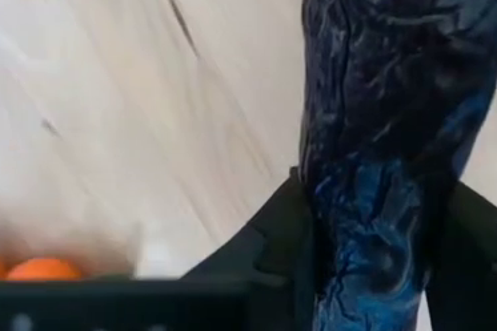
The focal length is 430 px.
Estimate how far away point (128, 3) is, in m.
0.201
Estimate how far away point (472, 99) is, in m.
0.075
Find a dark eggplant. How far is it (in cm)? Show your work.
Location: (403, 76)
Opposite edges: (304, 113), (484, 117)
Size in pixels = √((484 − 304)² + (117 − 113)²) = 180 px
Actual size ≈ 3.3 cm
Depth = focal length × actual size ÷ size in pixels = 430 × 3.3 ÷ 180 = 7.9 cm
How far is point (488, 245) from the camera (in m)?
0.064
